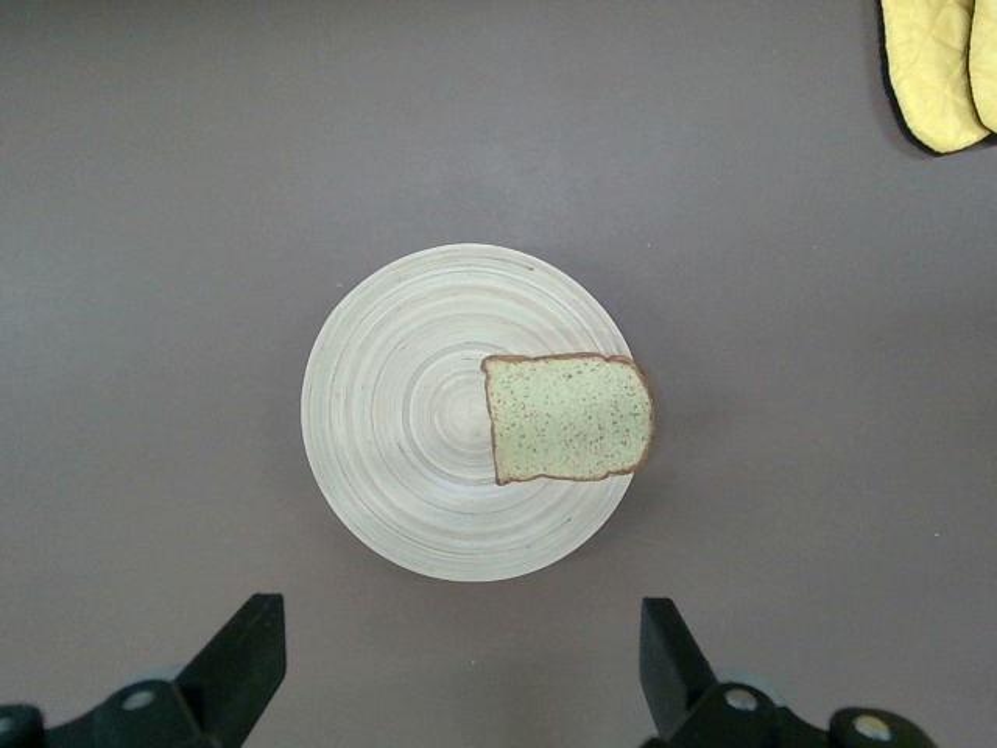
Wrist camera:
Ignore everything else; how wide is the bread at (572, 413)?
Answer:
5.4 inches.
Find the depth of the bread at (572, 413).
Answer:
20.1 inches.
